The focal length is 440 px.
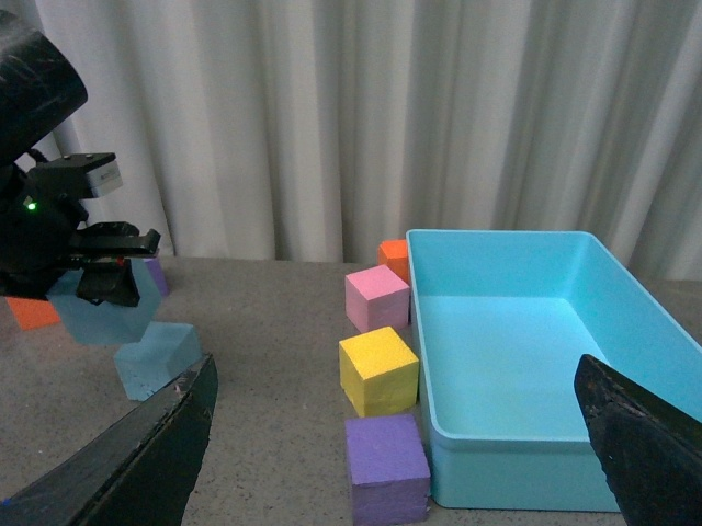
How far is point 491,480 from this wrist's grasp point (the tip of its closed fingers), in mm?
284

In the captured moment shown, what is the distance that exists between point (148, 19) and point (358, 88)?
0.291m

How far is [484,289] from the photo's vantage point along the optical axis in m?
0.621

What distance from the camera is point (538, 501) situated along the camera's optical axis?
344 mm

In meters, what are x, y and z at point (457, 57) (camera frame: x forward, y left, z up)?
(0.611, -0.150, 0.298)

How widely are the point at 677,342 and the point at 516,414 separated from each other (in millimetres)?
160

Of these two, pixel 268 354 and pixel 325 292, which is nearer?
pixel 268 354

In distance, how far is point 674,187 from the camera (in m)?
0.654

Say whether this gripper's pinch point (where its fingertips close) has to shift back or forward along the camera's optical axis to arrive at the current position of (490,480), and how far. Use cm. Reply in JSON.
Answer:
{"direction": "forward", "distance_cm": 22.8}

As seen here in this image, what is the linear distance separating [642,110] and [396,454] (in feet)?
1.957

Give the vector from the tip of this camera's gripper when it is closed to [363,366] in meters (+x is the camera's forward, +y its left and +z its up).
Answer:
(0.310, -0.003, -0.070)

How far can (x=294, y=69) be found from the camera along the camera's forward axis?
576 mm

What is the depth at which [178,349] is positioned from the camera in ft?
1.430

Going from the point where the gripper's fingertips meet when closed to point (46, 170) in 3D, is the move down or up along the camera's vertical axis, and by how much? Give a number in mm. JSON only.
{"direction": "up", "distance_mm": 92}

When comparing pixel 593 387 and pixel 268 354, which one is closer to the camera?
pixel 593 387

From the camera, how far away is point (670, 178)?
0.647 meters

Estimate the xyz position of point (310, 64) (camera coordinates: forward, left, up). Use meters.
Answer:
(0.566, 0.053, 0.266)

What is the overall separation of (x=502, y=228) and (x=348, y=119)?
12.13 inches

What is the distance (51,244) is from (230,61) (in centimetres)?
37.4

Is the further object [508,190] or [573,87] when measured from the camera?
[508,190]

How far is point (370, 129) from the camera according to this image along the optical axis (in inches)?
25.74

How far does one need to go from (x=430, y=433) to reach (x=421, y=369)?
0.242 feet

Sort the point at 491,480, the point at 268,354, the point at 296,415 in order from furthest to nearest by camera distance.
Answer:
the point at 268,354 → the point at 296,415 → the point at 491,480

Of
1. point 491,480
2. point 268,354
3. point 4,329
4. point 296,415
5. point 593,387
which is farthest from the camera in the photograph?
point 4,329

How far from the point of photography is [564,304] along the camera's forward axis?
0.605 m

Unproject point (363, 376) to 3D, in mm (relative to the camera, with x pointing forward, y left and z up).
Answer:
(400, -11, -99)

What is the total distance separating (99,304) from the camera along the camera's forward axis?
34.1cm
